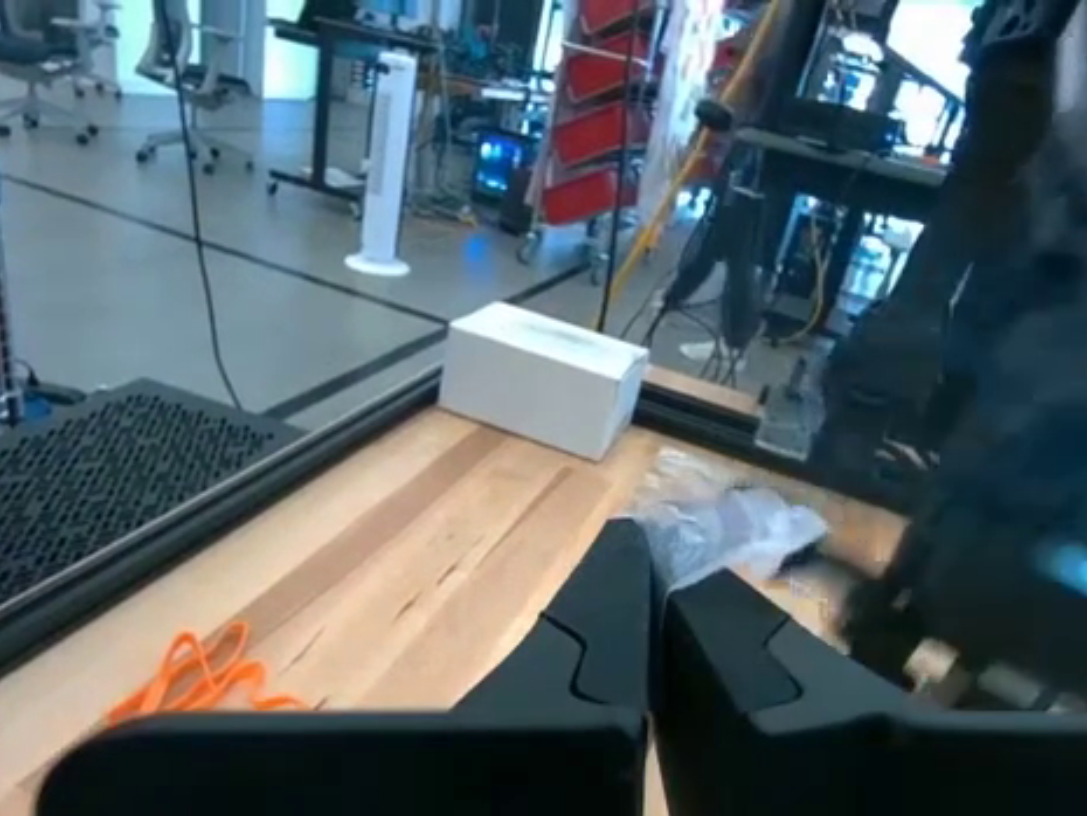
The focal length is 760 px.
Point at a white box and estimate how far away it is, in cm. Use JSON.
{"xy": [543, 377], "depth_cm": 63.8}
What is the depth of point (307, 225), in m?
3.81
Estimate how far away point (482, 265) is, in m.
3.80
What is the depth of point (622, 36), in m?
3.38
